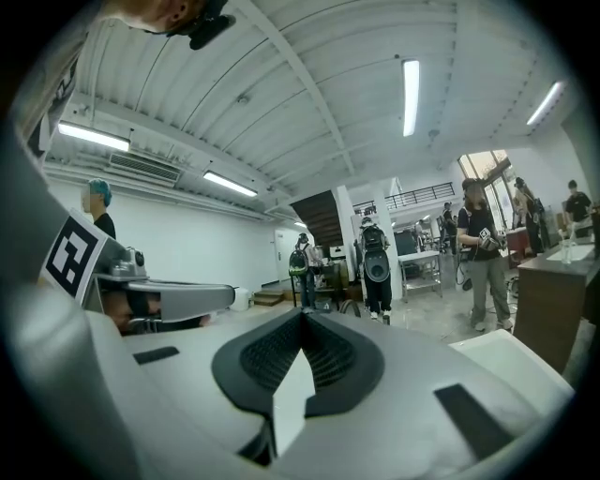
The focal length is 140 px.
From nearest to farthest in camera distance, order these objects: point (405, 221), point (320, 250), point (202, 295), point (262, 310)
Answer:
point (202, 295) < point (262, 310) < point (320, 250) < point (405, 221)

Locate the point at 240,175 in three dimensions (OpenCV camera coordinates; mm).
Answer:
(-1211, -1197, 2581)

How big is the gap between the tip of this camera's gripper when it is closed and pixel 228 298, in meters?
0.080

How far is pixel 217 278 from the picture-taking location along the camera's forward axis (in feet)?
9.637

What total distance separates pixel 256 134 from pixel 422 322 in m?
3.308

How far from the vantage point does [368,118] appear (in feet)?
5.141

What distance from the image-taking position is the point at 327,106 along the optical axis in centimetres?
139.6

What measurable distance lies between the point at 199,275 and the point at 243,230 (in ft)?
5.581

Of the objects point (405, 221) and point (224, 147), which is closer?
point (224, 147)

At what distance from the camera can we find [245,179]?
2.735 metres

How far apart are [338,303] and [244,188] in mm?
2730

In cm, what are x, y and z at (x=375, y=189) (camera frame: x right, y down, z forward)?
(148.4, -91.3, 256.3)

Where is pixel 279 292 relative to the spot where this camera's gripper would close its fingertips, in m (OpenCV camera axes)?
(-0.535, 1.390, 3.337)

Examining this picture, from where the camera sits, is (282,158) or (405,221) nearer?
(282,158)

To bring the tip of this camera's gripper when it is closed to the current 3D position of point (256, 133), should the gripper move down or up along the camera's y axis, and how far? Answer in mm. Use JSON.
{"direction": "up", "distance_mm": 1491}

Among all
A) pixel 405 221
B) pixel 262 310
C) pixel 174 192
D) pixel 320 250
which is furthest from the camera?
pixel 405 221

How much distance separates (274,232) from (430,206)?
23.418ft

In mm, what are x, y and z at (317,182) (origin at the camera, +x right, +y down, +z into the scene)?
(372, -1219, 3110)

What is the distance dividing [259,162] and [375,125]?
2.024 m

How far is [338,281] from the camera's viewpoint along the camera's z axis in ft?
8.731

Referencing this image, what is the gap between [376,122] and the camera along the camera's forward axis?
1622mm

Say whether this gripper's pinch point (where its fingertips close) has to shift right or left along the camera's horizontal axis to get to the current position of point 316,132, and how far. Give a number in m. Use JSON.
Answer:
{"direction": "right", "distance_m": 0.235}

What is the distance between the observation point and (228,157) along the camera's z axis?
1.950 m

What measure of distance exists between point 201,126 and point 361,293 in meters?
3.746

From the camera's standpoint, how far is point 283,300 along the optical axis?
332.3cm

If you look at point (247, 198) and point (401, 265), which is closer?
point (401, 265)

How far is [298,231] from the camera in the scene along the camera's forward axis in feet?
18.089
